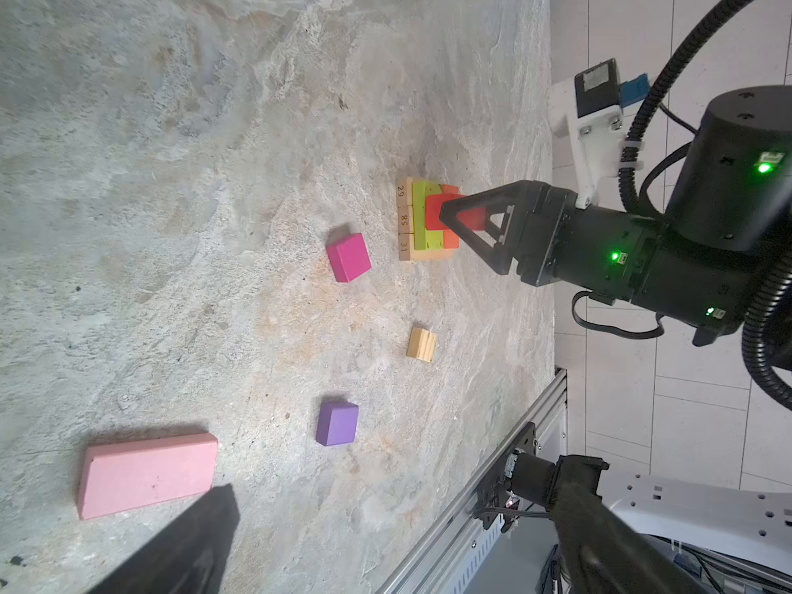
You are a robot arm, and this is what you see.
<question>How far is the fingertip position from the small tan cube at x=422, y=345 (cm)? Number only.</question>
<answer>27</answer>
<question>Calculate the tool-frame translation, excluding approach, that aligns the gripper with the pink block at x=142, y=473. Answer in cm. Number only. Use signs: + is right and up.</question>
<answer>-13, -7</answer>
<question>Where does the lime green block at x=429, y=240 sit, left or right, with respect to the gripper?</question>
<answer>right</answer>
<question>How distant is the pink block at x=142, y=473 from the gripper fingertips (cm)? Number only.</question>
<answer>16</answer>
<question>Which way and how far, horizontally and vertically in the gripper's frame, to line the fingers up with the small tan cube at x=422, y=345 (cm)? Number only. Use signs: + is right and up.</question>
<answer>3, -11</answer>
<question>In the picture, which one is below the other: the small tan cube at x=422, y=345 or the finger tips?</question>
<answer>the finger tips</answer>
